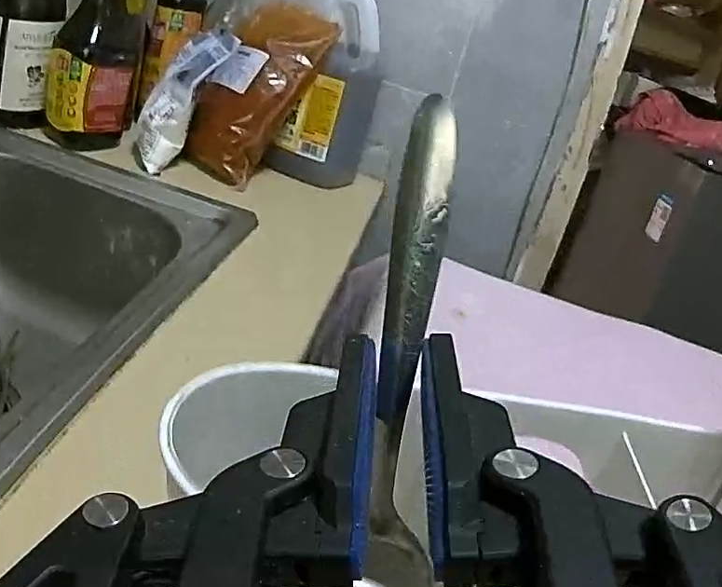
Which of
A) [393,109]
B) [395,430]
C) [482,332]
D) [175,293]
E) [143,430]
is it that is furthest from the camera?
[393,109]

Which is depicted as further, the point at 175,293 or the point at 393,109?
the point at 393,109

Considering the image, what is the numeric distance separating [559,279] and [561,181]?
1.01 m

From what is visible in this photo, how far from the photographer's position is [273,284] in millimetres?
421

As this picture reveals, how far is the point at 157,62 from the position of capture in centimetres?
61.7

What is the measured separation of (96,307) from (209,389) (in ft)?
1.47

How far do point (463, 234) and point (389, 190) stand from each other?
0.11m

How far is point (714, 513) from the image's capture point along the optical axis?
6.6 cm

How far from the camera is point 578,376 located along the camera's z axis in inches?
15.95

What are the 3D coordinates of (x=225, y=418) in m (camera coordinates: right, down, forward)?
(-0.032, 0.031, 0.133)

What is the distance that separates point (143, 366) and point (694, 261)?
1.12 metres

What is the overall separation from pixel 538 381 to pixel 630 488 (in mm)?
232

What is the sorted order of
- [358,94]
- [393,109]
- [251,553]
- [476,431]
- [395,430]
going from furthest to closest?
[393,109] > [358,94] > [395,430] > [476,431] > [251,553]

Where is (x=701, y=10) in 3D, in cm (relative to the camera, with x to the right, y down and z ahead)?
(122.6, -97.3, 159.6)

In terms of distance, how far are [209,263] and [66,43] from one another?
300 millimetres

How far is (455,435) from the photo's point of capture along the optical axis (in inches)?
3.55

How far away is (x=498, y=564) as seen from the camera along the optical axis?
0.231 feet

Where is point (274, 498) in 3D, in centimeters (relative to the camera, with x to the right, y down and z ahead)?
(-1.3, 3.0, 7.9)

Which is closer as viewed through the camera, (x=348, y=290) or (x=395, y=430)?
(x=395, y=430)

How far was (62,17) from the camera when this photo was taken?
1.686ft

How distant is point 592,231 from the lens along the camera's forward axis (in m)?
1.47

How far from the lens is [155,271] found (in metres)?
0.49

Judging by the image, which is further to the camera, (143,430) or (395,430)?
(143,430)
